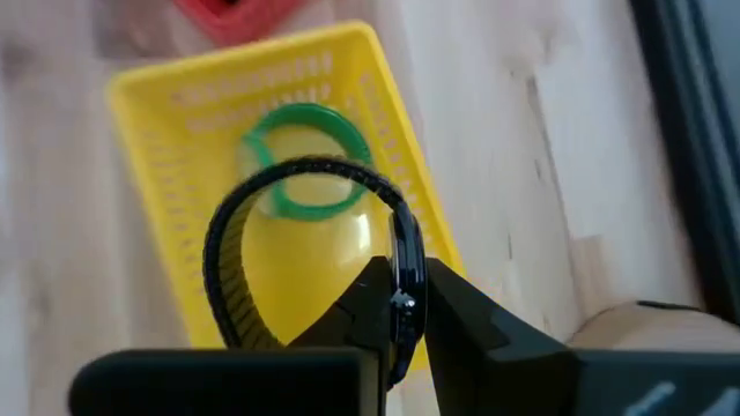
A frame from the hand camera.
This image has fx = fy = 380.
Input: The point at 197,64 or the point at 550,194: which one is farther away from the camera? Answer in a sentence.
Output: Of the point at 197,64 and the point at 550,194, the one farther from the camera is the point at 550,194.
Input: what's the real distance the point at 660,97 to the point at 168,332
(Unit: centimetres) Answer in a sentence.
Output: The real-world distance between the point at 660,97 and the point at 168,332 is approximately 35.7 cm.
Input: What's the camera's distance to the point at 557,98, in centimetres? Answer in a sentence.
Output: The distance between the camera and the point at 557,98 comes out to 25.8 cm.
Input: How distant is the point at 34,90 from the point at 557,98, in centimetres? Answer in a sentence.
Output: The distance of the point at 557,98 from the point at 34,90 is about 30.9 cm.
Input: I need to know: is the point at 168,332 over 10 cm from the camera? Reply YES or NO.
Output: YES
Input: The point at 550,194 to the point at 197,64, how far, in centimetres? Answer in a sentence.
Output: The point at 550,194 and the point at 197,64 are 21.9 cm apart.
